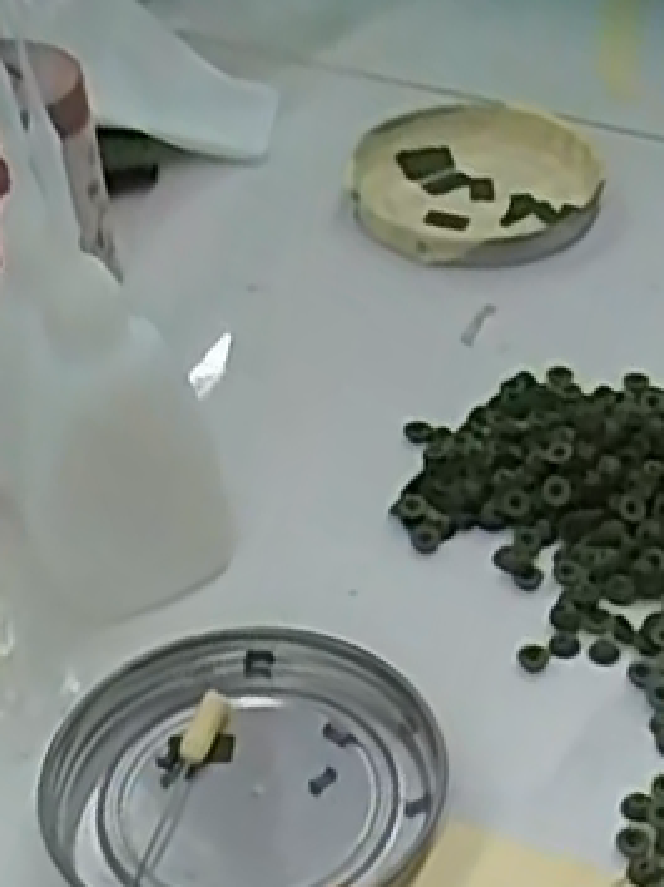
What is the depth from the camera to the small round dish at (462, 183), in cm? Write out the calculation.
Opposite edges: (350, 180), (605, 180)
Real size parallel to the image plane ≈ 8.0 cm
Size in the image = 605 - 350 = 255 px
Focal length ≈ 1500 px
Distance from the camera = focal length × real size / size in the image = 1500 × 8.0 / 255 = 47.1 cm
